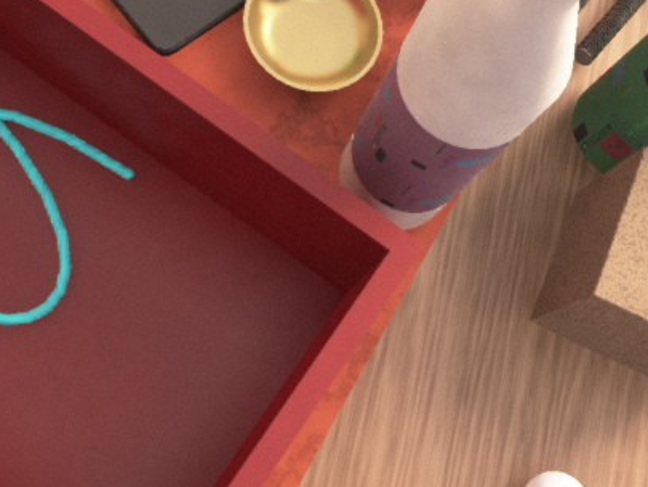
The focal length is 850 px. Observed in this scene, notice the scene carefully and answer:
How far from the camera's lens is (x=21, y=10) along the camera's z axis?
0.47 meters

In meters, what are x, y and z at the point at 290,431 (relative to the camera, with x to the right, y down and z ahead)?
(-0.016, 0.091, 0.406)

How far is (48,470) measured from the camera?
1.612ft

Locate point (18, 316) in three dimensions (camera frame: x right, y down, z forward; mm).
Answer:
(-182, 43, 505)

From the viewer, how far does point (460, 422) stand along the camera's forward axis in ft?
1.79

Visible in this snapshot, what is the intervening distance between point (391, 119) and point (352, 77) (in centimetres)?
12.8

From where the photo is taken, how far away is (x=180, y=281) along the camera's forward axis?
0.53 meters

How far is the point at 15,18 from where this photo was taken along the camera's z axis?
48.5cm

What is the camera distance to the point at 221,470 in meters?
0.51

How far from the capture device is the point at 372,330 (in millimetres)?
550

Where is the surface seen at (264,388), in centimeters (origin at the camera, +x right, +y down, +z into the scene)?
(-3.7, 9.0, 52.5)

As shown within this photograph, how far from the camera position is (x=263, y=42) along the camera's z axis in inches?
22.79

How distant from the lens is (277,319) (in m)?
0.54
